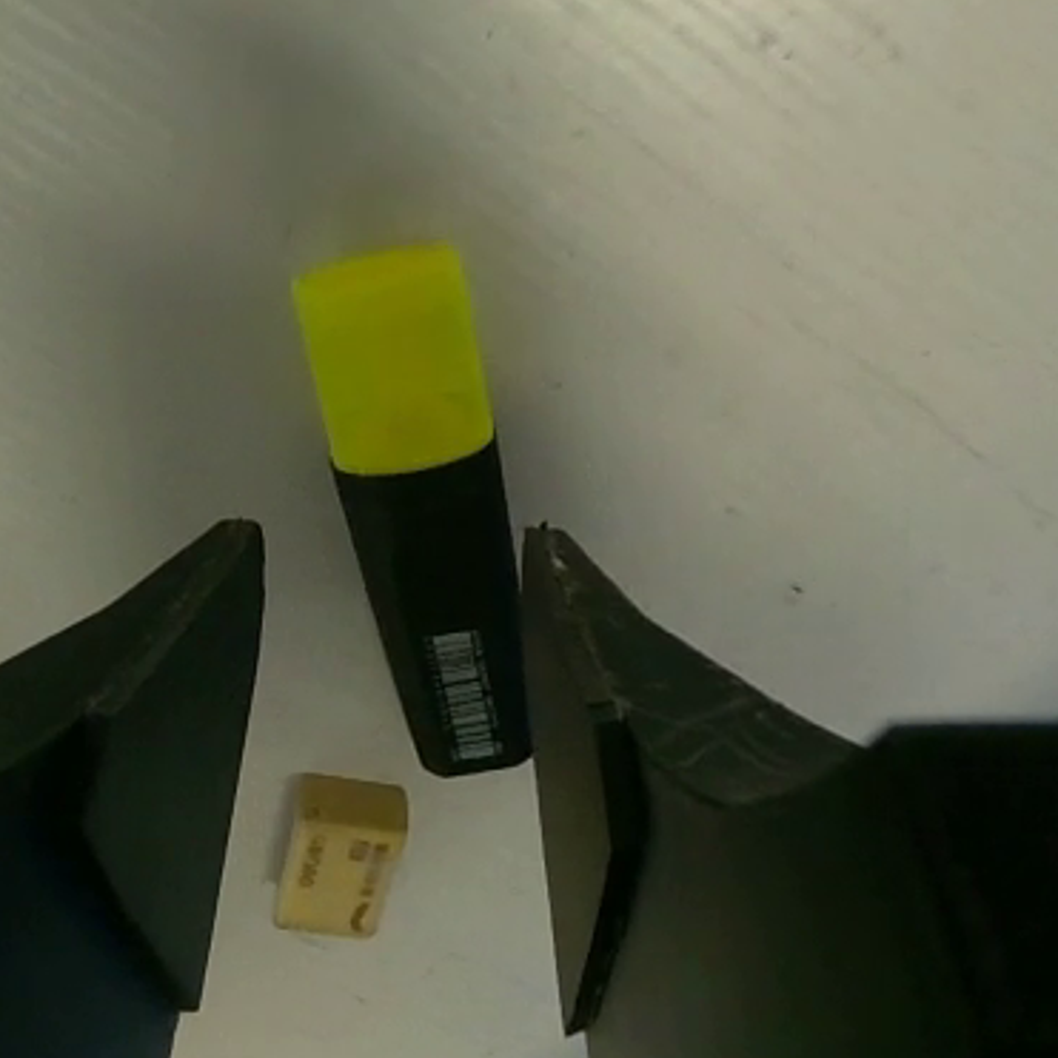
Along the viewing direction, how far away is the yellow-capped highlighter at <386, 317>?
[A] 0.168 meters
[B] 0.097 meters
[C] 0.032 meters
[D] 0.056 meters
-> A
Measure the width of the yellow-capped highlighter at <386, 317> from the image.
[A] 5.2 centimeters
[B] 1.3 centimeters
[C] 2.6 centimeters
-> C
